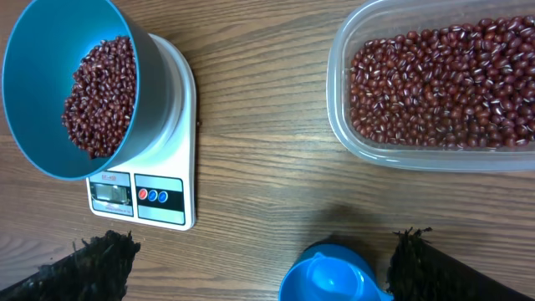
- Do we move right or left to line up with the small blue scoop located at (x=329, y=276)?
- right
- Is the white scale located at (x=142, y=192) right of the gripper or left of it?
- left
- What's the distance from the claw tips to the blue bowl located at (x=62, y=26) (millimeters)?
- 309 millimeters
- quick one: wrist camera frame, up or down for the fingers to point at the small blue scoop located at (x=329, y=276)
- down
- Range to the white scale located at (x=142, y=192) (millimeters)?
- 318 millimeters
- how far ahead of the gripper tips is the small blue scoop located at (x=329, y=276) along its axis
I need it in millimeters.
- 118 millimeters
